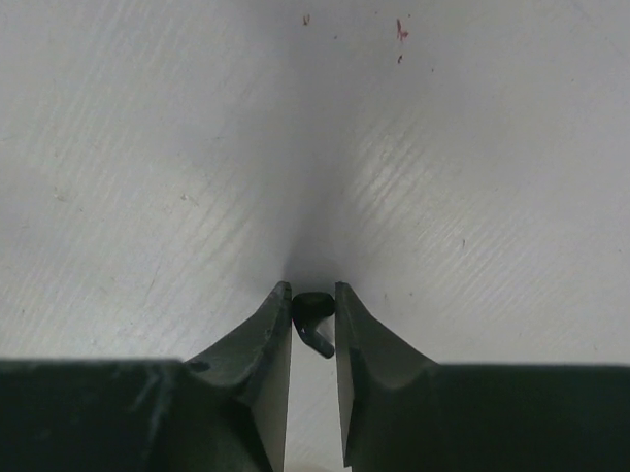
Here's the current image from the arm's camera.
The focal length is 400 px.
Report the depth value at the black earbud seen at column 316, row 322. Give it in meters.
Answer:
0.148 meters
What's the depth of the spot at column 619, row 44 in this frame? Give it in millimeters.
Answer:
120 millimeters
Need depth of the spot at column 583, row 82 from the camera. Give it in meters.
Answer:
0.124 meters
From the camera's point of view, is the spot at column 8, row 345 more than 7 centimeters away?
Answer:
Yes
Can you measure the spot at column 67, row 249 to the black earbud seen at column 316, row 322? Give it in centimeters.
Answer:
9.3 centimeters
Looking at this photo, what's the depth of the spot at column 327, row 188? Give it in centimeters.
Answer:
13.6 centimeters
